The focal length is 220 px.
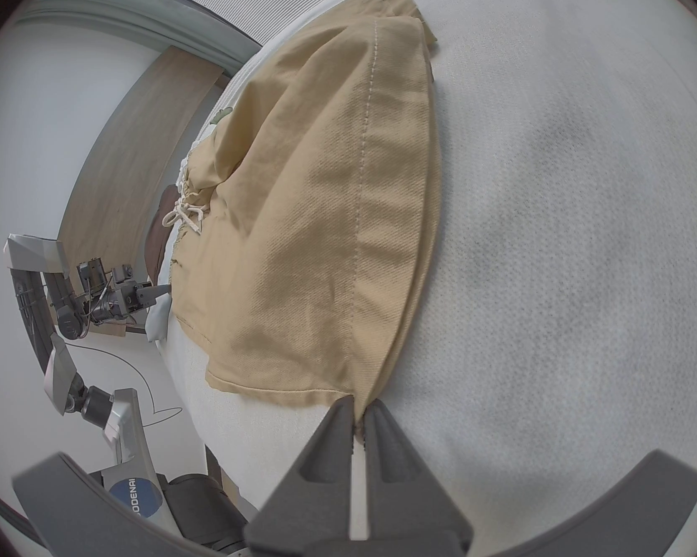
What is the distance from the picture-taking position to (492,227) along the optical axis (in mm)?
63

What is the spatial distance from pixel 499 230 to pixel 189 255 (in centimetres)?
36.7

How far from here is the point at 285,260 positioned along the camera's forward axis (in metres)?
0.08

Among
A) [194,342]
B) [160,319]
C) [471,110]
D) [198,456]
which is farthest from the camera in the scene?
[198,456]

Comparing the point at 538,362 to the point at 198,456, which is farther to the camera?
the point at 198,456

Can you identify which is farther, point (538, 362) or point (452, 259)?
point (452, 259)

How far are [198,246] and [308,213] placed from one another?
288mm

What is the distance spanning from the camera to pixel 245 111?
0.16 m

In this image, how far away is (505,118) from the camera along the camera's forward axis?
0.06 metres

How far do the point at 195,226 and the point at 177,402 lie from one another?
1162 mm

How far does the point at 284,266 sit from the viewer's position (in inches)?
3.22

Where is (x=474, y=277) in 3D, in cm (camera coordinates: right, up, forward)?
(4.1, 0.1, 6.5)

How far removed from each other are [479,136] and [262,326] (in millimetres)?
121

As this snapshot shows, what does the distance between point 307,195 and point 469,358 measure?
0.08 meters

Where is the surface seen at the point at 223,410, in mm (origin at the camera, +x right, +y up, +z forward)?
(-118, -121, 166)

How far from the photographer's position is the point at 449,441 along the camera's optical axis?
59mm

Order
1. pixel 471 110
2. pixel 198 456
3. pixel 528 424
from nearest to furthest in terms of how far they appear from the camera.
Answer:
pixel 528 424
pixel 471 110
pixel 198 456

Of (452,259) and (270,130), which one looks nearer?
(452,259)

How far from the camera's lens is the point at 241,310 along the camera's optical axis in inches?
3.63

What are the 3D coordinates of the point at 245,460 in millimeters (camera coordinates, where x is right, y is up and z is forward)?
(-86, -148, 134)

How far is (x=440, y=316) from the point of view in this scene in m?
0.07

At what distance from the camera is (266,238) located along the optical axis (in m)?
0.08

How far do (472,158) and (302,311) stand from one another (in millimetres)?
91
